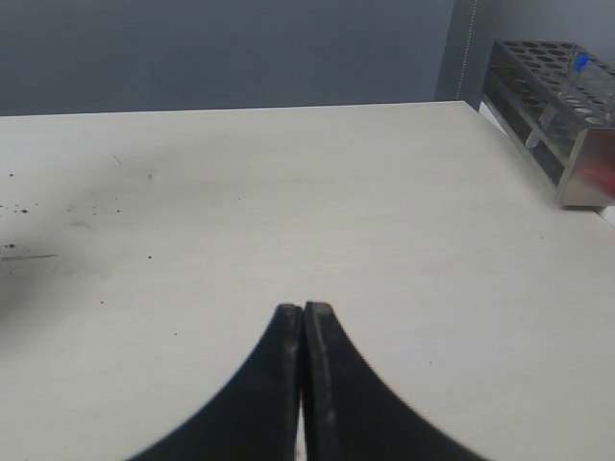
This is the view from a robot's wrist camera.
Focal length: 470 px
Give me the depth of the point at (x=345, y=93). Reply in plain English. Relative to the camera, the point at (x=345, y=93) sits at a depth of 99.5 centimetres.
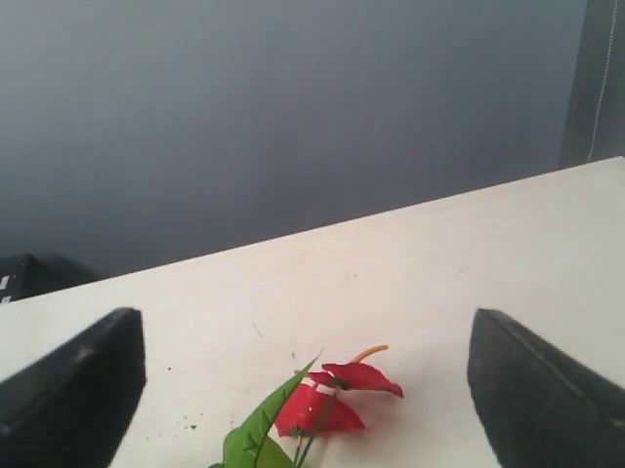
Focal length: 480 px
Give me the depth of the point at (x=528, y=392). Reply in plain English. Relative to the camera, the point at (x=528, y=392) sits at a depth of 9.3 centimetres.
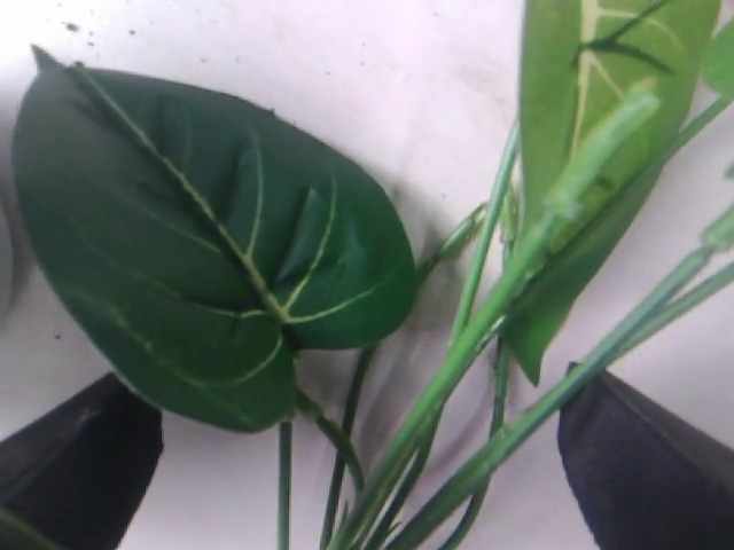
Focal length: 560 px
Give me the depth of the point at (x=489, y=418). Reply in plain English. Relative to the camera, the point at (x=489, y=418) sits at a depth of 16.3 centimetres.
